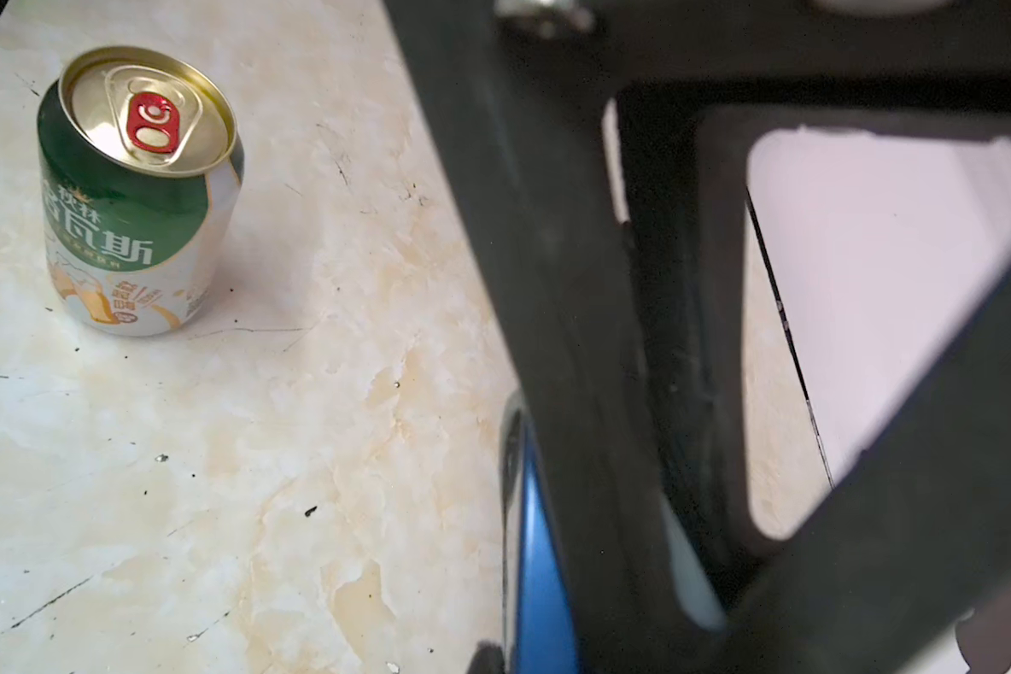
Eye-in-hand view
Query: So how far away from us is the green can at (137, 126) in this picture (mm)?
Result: 205
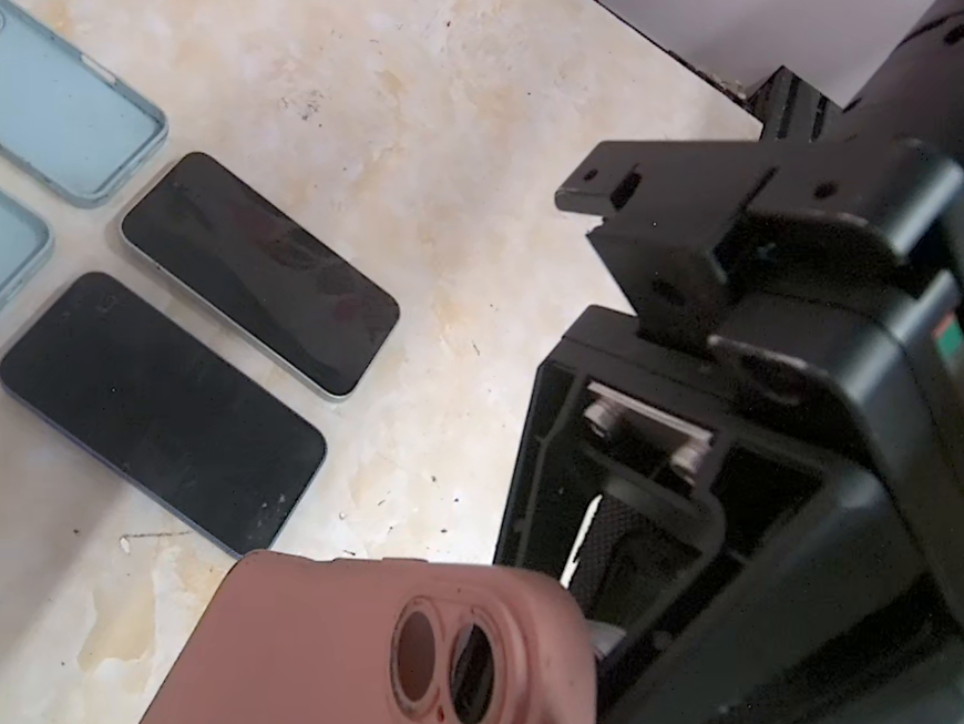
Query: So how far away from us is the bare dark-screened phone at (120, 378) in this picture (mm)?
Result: 356
